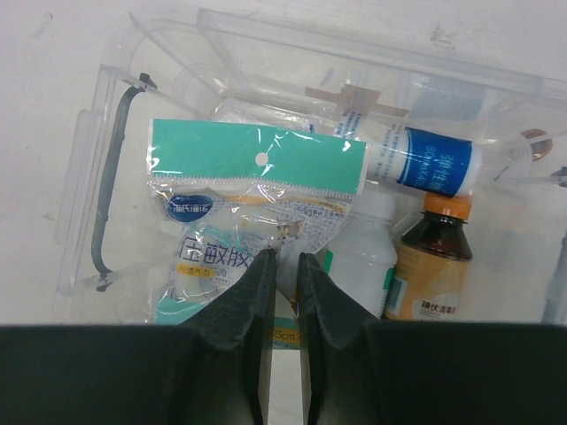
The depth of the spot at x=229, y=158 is 0.144 m.
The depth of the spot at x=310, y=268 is 0.118 m.
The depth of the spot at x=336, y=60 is 0.259 m.
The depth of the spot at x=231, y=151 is 0.144 m.
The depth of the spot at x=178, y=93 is 0.282 m.
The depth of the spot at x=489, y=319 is 0.268 m.
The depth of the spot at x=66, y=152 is 0.300 m.
